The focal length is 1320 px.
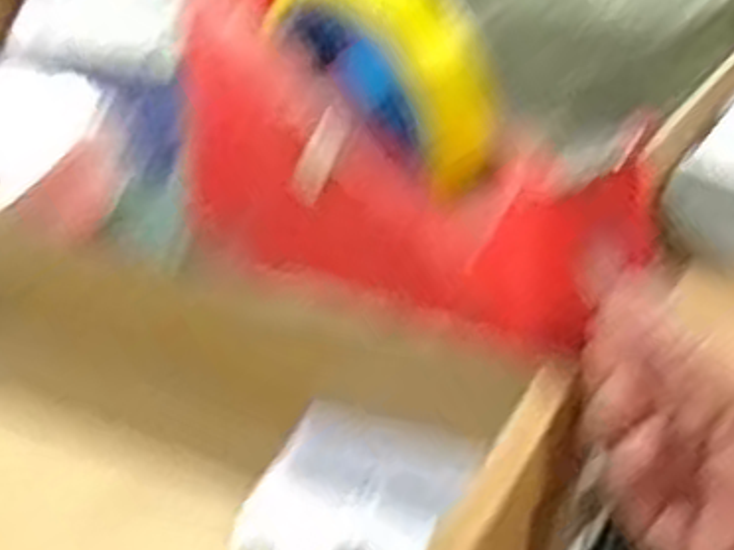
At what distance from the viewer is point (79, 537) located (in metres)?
0.402

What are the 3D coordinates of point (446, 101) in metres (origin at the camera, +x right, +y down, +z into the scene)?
(0.025, -0.054, 0.411)

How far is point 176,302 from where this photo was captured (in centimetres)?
45.4

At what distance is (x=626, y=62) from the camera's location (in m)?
1.215

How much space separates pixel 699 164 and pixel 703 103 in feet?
0.260

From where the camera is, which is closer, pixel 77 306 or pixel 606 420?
pixel 606 420

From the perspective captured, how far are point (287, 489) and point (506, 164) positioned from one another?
0.121m

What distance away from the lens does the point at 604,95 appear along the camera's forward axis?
1240 millimetres

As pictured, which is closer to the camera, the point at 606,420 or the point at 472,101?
the point at 606,420

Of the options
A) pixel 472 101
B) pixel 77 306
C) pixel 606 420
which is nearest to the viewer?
pixel 606 420

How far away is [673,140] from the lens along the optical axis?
763 millimetres

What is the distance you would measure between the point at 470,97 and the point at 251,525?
0.480 feet

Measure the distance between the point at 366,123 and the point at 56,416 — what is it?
14.2cm

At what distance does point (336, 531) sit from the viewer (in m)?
0.386

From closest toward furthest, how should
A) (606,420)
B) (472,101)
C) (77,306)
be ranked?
(606,420), (472,101), (77,306)

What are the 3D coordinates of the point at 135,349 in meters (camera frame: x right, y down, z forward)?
(-0.079, 0.025, 0.451)

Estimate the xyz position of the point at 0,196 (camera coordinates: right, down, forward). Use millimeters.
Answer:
(-135, -29, 492)

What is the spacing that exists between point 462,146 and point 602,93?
0.857m

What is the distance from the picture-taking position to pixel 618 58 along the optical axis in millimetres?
1219

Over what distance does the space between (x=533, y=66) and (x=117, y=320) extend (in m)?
0.897

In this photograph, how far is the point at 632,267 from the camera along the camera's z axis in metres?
0.374

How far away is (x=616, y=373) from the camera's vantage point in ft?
1.184
